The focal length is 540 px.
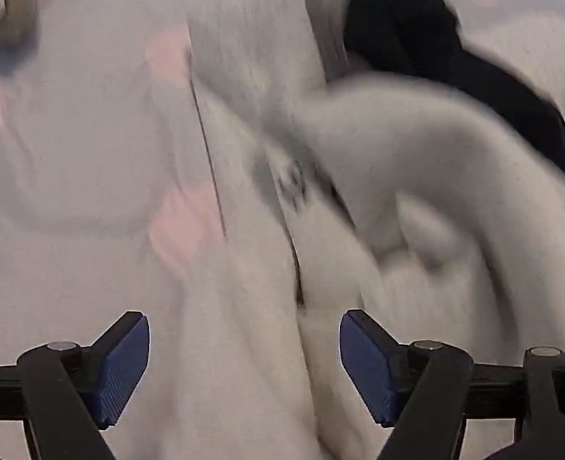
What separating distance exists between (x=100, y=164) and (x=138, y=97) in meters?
0.063

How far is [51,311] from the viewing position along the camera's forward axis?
0.270m

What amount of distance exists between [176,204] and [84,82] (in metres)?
0.120

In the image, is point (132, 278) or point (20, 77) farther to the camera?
point (20, 77)

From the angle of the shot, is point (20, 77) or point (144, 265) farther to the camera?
point (20, 77)

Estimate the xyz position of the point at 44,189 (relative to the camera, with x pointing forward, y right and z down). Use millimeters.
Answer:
(304, -145, -24)

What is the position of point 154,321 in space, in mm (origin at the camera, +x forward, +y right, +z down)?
(283, -69, 50)

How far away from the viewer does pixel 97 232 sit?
0.299 meters

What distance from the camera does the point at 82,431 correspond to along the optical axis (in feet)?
0.238

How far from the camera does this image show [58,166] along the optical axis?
0.314 m

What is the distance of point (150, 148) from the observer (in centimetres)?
33.7

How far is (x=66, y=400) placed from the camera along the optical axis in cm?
8.0

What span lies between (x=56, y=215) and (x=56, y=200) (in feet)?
0.035

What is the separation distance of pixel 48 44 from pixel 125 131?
0.107 m

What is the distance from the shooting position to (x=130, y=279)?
29.1 centimetres

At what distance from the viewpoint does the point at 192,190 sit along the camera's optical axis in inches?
12.89

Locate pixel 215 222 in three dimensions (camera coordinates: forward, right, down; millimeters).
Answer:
(320, -40, -4)

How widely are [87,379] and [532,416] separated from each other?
80 millimetres

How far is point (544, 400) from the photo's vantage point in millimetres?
80

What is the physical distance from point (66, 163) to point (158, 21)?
0.156 meters
